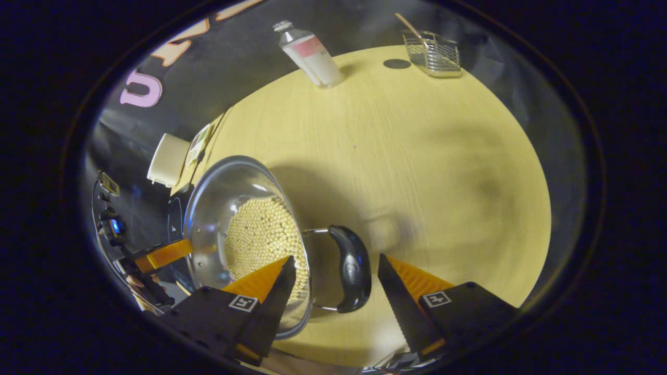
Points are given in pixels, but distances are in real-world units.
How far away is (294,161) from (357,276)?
0.197 metres

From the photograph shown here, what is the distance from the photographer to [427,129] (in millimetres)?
177

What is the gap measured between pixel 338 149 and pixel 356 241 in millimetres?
148

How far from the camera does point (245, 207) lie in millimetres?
253

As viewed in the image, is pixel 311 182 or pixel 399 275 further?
pixel 311 182

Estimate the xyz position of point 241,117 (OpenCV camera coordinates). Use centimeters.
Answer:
(-25.1, -22.7, 36.2)

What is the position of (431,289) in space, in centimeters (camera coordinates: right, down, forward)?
(6.1, 6.9, 7.4)

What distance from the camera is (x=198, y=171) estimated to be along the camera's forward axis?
392 millimetres

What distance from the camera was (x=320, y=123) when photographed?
241mm

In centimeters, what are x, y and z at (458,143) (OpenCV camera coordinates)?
(15.5, -6.8, 15.7)

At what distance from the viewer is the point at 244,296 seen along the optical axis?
2.59 inches

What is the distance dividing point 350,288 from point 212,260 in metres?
0.285

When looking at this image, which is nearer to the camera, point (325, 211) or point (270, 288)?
point (270, 288)

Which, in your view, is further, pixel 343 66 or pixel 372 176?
pixel 343 66

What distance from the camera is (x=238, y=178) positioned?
0.220 meters

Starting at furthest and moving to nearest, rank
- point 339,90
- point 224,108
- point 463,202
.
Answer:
point 224,108 > point 339,90 > point 463,202

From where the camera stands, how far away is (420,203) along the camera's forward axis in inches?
6.38

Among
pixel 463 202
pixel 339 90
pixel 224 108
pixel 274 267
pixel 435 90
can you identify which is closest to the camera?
pixel 274 267

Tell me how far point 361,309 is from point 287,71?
0.595 m

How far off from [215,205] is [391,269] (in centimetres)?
28.7

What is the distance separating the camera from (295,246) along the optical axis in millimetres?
200

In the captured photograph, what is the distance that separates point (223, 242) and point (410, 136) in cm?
36.5

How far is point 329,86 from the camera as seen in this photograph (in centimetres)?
25.4
